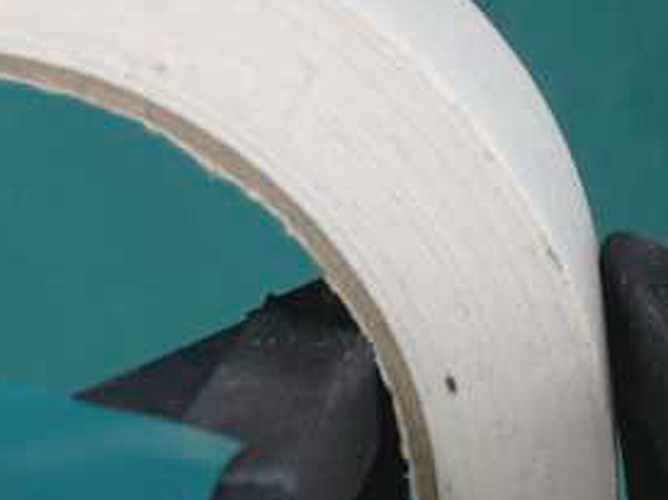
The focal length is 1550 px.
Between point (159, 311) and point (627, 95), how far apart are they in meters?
0.119

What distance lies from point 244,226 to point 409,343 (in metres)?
0.240

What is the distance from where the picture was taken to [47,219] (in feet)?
1.181

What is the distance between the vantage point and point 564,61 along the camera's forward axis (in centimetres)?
35.4

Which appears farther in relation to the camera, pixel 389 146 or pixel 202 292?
pixel 202 292

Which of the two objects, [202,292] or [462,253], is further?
[202,292]

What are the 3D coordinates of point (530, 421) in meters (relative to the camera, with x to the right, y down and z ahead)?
(0.015, 0.013, 0.121)

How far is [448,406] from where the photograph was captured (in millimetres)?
120

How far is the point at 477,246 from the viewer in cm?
11.6

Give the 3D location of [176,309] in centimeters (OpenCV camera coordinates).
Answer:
(-3.6, 1.4, 36.0)

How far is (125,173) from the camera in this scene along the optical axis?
0.357 meters

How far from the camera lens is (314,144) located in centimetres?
11.3

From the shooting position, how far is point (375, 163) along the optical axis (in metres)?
0.114

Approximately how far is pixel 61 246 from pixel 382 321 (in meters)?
0.252

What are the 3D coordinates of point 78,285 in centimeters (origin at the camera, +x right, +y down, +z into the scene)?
(-5.8, 0.8, 36.1)

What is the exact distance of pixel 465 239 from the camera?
11.6 centimetres

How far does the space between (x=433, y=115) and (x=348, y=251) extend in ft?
0.040

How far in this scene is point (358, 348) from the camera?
0.117 m

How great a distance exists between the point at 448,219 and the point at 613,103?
247 mm

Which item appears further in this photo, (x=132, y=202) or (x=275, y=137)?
(x=132, y=202)
